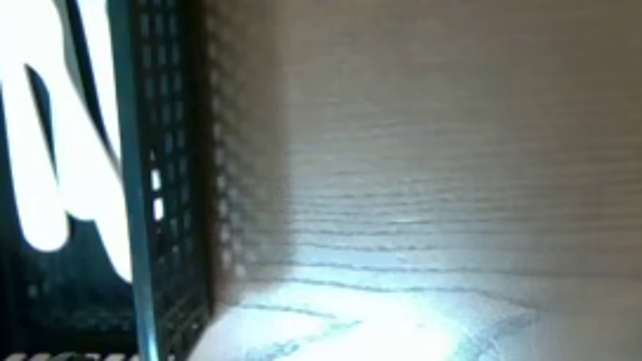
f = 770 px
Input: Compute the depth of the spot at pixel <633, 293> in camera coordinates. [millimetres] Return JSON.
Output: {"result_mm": 336}
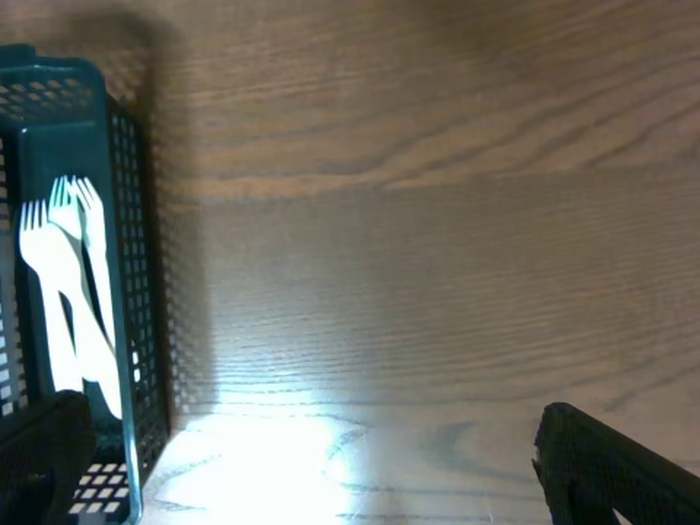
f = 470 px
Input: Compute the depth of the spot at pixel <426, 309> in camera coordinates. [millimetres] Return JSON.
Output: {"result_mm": 359}
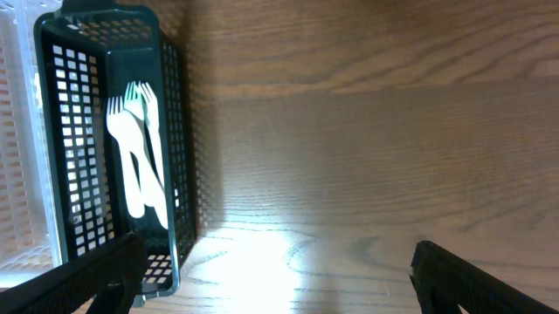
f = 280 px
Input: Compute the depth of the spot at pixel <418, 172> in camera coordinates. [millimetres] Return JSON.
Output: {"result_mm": 339}
